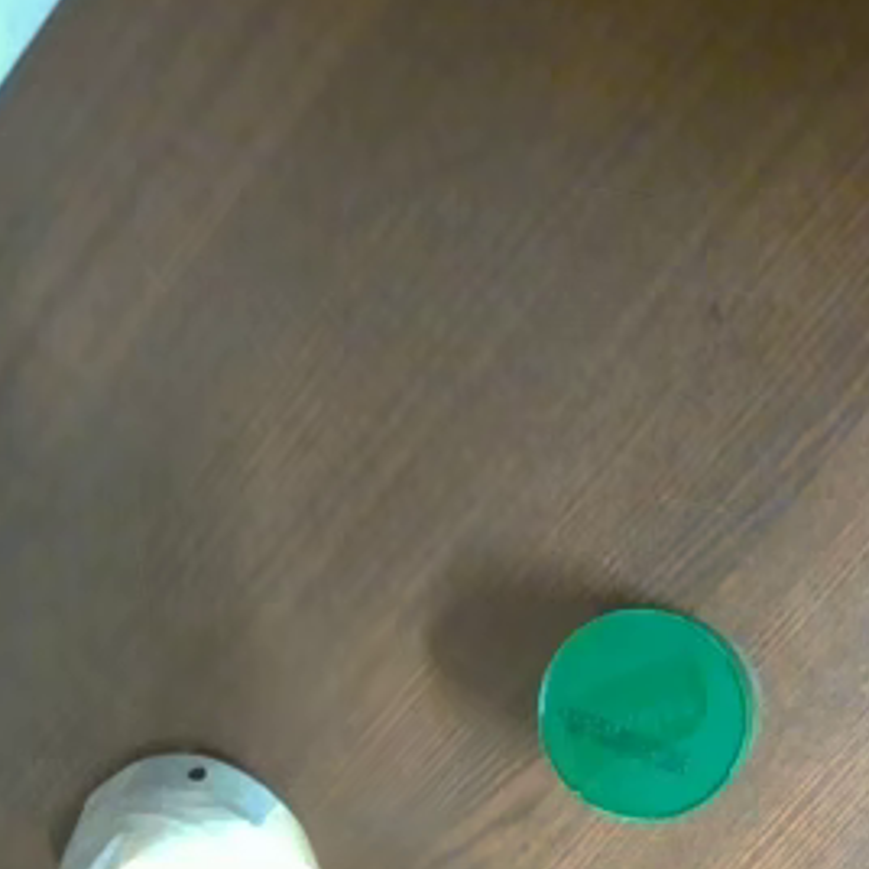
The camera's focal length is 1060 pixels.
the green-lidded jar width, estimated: 6.8 cm
